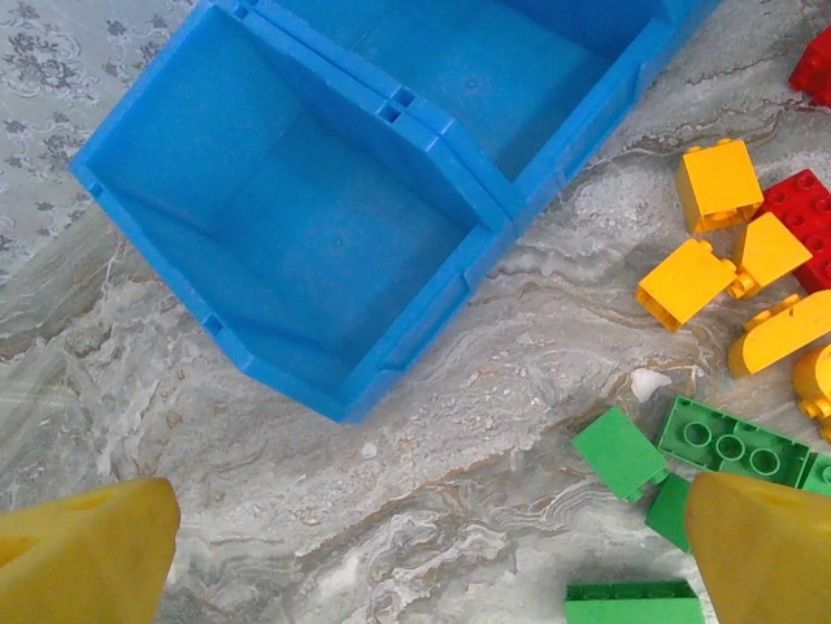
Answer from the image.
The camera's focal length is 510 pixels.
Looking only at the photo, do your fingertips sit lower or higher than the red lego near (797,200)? Lower.
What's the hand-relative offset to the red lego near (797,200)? Right: 0.201 m / up: 0.009 m / forward: 0.207 m.
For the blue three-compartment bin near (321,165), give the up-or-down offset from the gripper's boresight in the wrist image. Up: 0.004 m.
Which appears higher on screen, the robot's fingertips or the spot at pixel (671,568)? The robot's fingertips.
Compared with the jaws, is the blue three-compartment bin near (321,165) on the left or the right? Left.
